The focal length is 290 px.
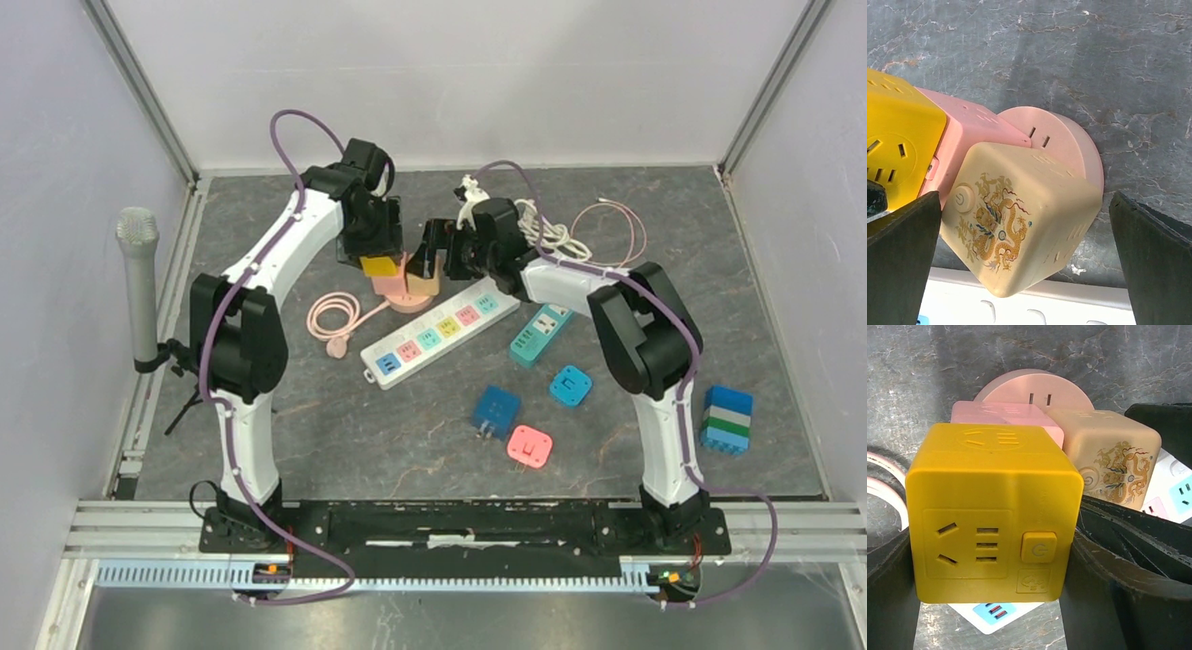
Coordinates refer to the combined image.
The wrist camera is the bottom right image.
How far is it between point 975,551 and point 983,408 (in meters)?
0.103

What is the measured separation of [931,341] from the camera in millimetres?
196

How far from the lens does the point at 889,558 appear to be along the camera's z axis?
88mm

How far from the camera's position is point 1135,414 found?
0.211 meters

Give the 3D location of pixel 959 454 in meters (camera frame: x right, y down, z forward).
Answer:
(-0.025, -0.012, 0.101)

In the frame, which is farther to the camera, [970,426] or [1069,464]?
[970,426]

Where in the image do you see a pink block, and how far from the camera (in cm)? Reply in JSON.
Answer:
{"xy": [1001, 413], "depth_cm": 16.9}

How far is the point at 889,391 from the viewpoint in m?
0.202

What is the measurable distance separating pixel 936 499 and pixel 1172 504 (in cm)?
23.8

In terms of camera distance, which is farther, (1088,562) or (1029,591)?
(1029,591)

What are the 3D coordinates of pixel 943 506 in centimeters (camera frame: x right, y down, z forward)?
(-2.9, 0.6, 9.4)

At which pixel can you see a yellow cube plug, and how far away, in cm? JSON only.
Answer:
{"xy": [993, 521], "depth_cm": 9.9}

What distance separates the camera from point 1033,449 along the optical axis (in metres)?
0.111

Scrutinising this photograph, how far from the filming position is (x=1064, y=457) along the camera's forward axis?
10.8cm

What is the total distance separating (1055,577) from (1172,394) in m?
0.213

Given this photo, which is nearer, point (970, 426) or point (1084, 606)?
point (1084, 606)

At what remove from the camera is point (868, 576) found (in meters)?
0.073

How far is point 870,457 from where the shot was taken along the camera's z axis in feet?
0.715

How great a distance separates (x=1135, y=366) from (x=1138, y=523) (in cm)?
15.5
